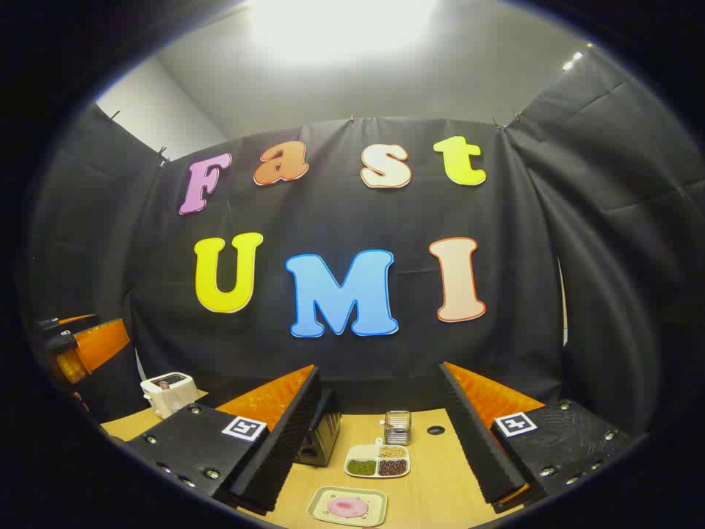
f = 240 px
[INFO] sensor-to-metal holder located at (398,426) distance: 49 cm.
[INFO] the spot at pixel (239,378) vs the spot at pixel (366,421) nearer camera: The spot at pixel (366,421).
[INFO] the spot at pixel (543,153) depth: 62 cm.
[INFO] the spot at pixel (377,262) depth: 75 cm.
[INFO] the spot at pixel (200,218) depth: 83 cm.
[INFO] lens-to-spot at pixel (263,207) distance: 82 cm.
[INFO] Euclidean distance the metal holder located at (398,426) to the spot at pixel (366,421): 18 cm.
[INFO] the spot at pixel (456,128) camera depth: 85 cm.
